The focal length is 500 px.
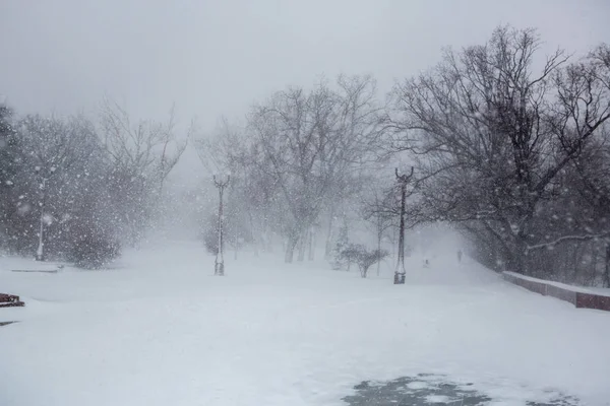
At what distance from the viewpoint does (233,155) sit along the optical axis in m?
41.2

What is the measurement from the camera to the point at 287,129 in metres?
35.6

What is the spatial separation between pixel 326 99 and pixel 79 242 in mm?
18763

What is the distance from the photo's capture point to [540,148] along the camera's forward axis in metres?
23.1

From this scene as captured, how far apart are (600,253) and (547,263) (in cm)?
735

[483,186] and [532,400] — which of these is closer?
[532,400]

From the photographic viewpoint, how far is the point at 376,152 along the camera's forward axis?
97.1ft

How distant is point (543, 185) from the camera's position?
21.5 metres

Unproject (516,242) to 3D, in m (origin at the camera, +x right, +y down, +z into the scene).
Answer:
(9.45, 1.75, 22.50)

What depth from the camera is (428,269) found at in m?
47.0

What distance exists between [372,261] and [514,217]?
11.5 m

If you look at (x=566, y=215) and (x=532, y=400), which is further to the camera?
(x=566, y=215)

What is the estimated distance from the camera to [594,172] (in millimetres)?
22234

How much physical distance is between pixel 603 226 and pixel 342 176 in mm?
17666

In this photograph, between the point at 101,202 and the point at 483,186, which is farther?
the point at 101,202

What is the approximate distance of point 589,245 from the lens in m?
35.0

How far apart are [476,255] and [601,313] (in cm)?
4316

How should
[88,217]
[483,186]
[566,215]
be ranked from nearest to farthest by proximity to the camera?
[483,186] → [566,215] → [88,217]

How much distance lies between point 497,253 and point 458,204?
16.3 metres

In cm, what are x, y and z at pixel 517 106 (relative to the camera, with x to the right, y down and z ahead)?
(977, -446, 2316)

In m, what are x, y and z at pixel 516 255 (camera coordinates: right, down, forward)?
(9.62, 2.37, 22.89)

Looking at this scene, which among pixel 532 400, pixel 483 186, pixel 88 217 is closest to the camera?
pixel 532 400

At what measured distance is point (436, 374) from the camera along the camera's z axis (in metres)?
8.24
